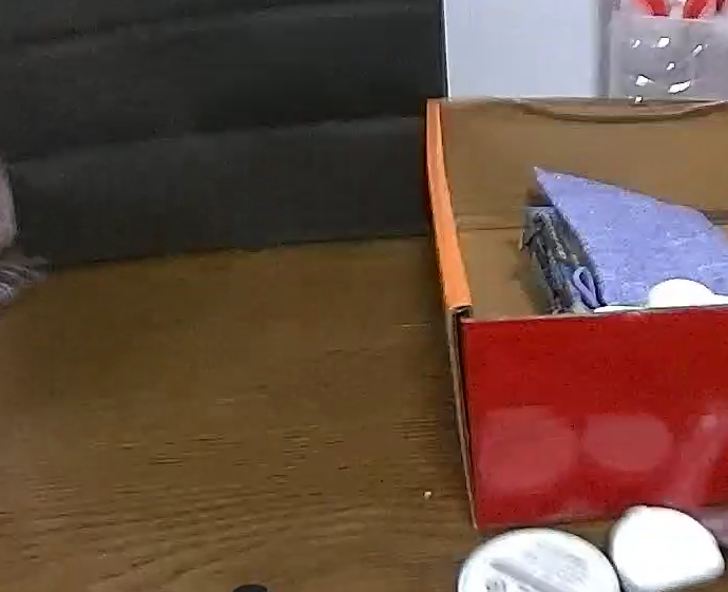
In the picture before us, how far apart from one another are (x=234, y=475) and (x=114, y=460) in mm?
50

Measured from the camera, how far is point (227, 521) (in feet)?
0.784

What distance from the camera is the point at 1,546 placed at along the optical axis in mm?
240

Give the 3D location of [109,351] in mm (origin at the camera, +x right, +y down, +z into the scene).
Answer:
(-117, 22, 348)

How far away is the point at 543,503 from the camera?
0.211 metres

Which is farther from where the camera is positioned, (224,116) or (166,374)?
(224,116)

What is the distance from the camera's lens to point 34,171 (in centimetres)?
42.8

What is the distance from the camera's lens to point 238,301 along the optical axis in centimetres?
37.5

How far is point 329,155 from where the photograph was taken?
0.411 m

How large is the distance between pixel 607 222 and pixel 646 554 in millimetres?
190

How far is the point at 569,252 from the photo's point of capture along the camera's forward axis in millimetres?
311

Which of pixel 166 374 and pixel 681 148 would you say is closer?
pixel 166 374

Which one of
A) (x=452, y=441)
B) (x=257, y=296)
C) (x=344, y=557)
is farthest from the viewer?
(x=257, y=296)

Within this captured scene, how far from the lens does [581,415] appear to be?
0.194 metres

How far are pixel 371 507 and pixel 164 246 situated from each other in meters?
0.250

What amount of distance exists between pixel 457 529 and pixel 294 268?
205mm

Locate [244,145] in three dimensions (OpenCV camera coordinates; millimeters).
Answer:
(-65, -80, 413)

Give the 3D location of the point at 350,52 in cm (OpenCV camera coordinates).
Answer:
(-1.0, -12.3, 38.7)

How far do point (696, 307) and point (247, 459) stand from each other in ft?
0.519

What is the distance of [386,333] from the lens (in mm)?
330

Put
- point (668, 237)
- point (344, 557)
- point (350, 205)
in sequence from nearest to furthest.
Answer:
1. point (344, 557)
2. point (668, 237)
3. point (350, 205)

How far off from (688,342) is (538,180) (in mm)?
209

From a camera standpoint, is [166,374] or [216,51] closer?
[166,374]
